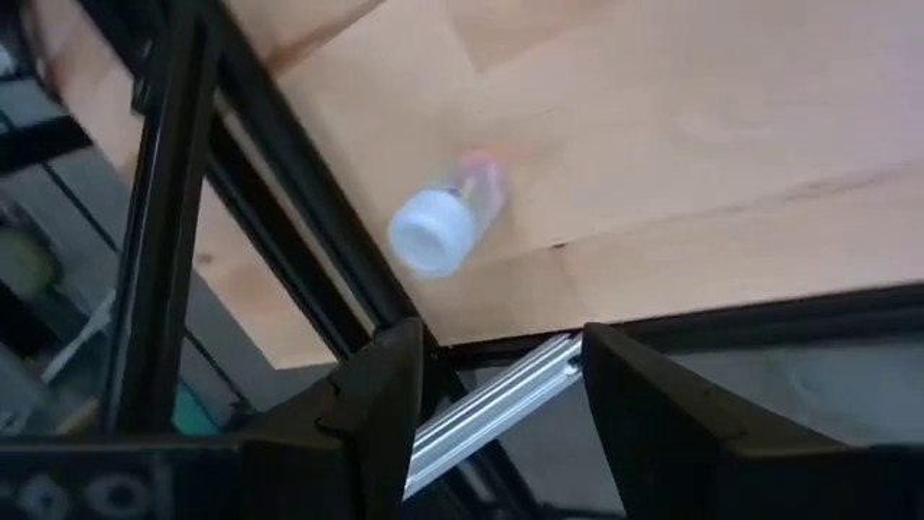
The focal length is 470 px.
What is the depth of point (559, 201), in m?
0.23
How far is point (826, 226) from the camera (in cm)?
19.0
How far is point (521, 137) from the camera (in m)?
0.22
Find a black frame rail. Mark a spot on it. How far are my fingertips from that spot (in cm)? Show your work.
Where the fingertips would meet: at (509, 346), depth: about 11.0 cm
Black frame rail: at (275, 217), depth: about 29.4 cm
Forward = object depth - fingertip depth = 29.4 - 11.0 = 18.4 cm
Right of the fingertips: about -13.0 cm
Down from the fingertips: about -4.9 cm
Straight-line distance = sqrt(forward^2 + right^2 + down^2) = sqrt(18.4^2 + (-13.0)^2 + (-4.9)^2) = 23.1 cm
